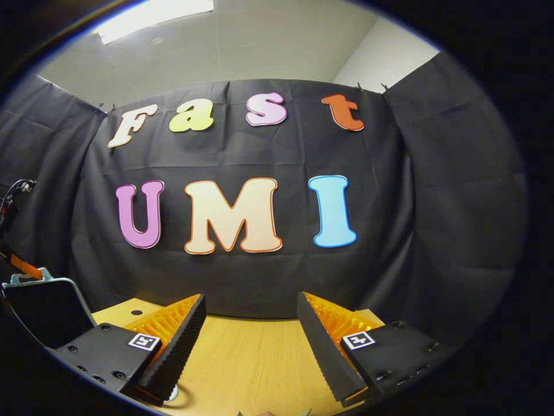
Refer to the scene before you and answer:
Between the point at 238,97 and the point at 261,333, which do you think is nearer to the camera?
the point at 261,333

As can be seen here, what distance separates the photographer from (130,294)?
0.58m

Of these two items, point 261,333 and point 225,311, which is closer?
point 261,333

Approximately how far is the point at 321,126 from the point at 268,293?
83.0 centimetres

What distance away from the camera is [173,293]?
1.984ft

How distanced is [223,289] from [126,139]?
38.65 inches

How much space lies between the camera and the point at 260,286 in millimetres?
637

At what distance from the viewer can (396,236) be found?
0.71 metres

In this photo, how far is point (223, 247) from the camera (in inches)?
25.06

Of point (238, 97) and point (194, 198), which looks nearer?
point (194, 198)

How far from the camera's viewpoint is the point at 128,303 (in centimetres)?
55.0

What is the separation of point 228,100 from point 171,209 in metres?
0.66

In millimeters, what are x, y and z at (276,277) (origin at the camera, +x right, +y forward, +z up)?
(5, 643, -291)

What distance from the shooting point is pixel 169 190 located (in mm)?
649

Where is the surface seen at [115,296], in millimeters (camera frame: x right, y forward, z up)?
(-806, 567, -518)

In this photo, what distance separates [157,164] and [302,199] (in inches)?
25.12

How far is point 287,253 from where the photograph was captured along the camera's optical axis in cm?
65.8
